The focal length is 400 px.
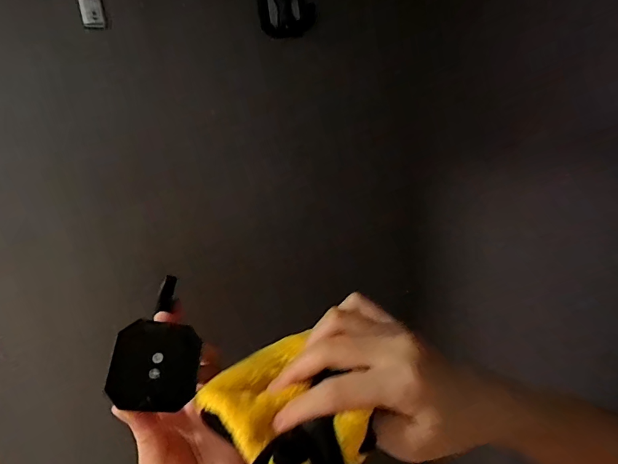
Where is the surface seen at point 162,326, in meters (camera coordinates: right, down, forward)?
(-0.098, 0.063, 0.267)

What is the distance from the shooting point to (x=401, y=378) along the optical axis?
22.9cm

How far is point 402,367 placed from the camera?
23.2 cm

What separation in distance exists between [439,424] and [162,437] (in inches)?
6.86

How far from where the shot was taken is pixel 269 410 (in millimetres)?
245

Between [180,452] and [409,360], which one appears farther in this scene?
[180,452]

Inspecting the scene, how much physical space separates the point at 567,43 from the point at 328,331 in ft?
0.666

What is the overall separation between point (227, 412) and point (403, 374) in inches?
4.20

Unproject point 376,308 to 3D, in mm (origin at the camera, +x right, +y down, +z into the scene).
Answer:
(48, 54, 284)

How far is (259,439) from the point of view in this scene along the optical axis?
232mm

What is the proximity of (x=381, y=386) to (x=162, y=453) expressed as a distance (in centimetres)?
15.2

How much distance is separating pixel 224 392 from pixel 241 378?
0.058 feet

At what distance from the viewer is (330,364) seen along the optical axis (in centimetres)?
25.0

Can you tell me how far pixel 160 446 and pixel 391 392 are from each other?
0.155 metres

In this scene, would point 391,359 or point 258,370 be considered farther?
point 258,370

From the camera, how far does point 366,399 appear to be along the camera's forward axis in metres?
0.226

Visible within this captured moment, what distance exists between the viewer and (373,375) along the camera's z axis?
0.763ft

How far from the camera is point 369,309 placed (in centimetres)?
28.2

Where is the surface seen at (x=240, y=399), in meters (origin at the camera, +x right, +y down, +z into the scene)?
(-0.042, 0.103, 0.246)

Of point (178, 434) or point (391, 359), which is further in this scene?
point (178, 434)

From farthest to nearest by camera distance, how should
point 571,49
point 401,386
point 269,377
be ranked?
point 269,377, point 401,386, point 571,49

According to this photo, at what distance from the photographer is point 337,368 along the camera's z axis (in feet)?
0.813

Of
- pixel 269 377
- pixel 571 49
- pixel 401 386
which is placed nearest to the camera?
pixel 571 49
